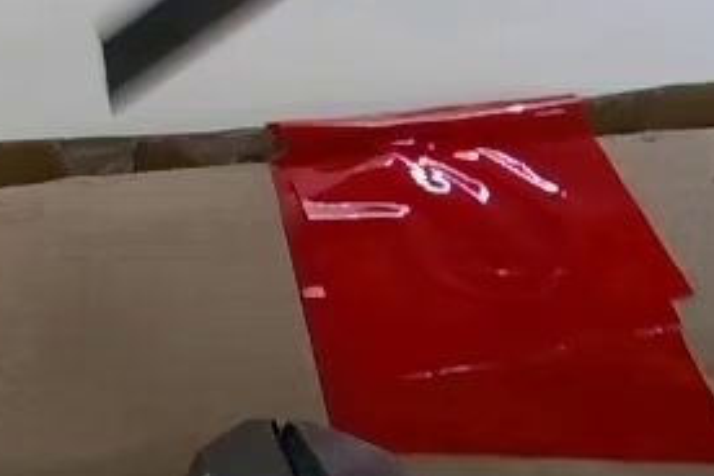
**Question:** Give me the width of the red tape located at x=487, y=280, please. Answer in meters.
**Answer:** My estimate is 0.046 m.

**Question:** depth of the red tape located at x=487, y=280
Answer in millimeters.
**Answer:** That's 122 mm.

